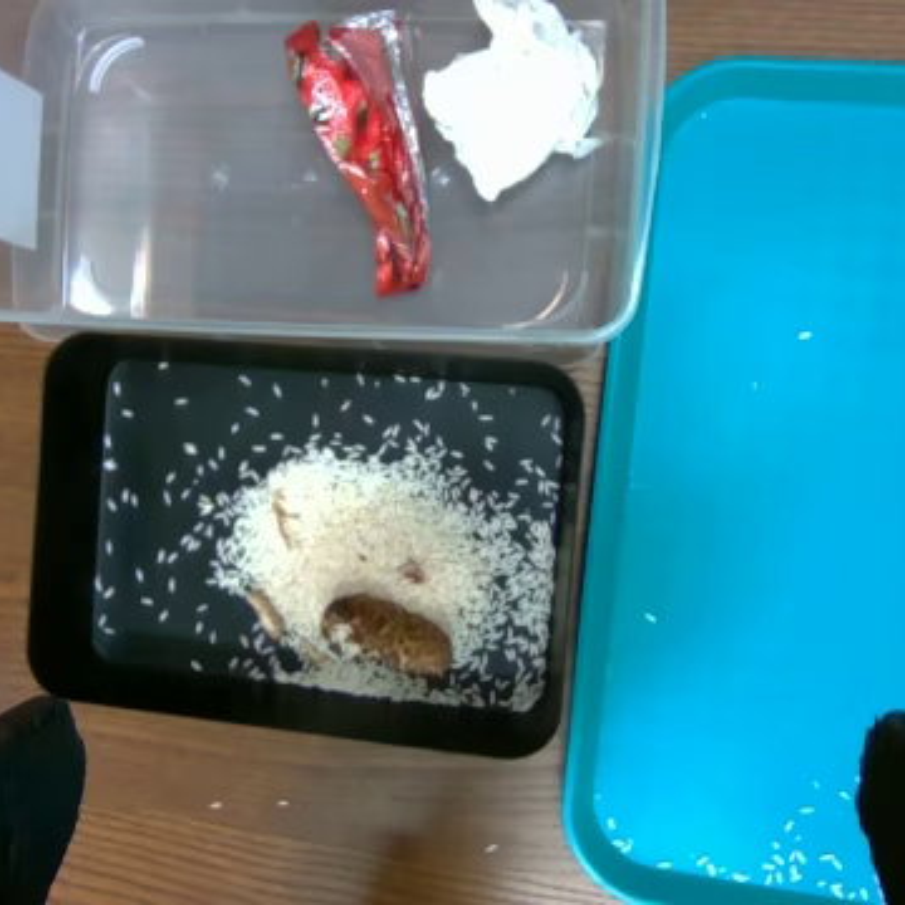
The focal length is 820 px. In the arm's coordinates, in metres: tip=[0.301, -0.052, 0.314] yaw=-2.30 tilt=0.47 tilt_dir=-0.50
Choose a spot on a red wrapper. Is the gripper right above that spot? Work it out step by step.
Red wrapper: at (340, 64)
Spot straight below the gripper: (543, 522)
Offset right in the image ≈ -0.099 m
Offset up in the image ≈ 0.221 m
Image right, in the arm's axes = (cos(yaw), sin(yaw)) = (cos(-2.30), sin(-2.30)) = (-0.666, -0.746)
Image up, in the arm's axes = (-sin(yaw), cos(yaw)) = (0.746, -0.666)
Move = offset right * image right + offset up * image up = -0.099 * (-0.666, -0.746) + 0.221 * (0.746, -0.666) = (0.231, -0.073) m
Target = tip + move = (0.301, -0.052) + (0.231, -0.073) = (0.532, -0.125) m
Length of the move = sqrt(0.231^2 + (-0.073)^2) = 0.242 m
Lined up (within 0.02 m)? 0.242 >= 0.02, so no
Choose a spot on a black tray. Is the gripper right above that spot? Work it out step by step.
Black tray: at (116, 657)
Spot straight below the gripper: (543, 522)
Offset right in the image ≈ -0.231 m
Offset up in the image ≈ -0.079 m
Image right, in the arm's axes = (cos(yaw), sin(yaw)) = (cos(-2.30), sin(-2.30)) = (-0.666, -0.746)
Image up, in the arm's axes = (-sin(yaw), cos(yaw)) = (0.746, -0.666)
Move = offset right * image right + offset up * image up = -0.231 * (-0.666, -0.746) + (-0.079) * (0.746, -0.666) = (0.095, 0.225) m
Target = tip + move = (0.301, -0.052) + (0.095, 0.225) = (0.396, 0.173) m
Length of the move = sqrt(0.095^2 + 0.225^2) = 0.244 m
Lined up (within 0.02 m)? 0.244 >= 0.02, so no
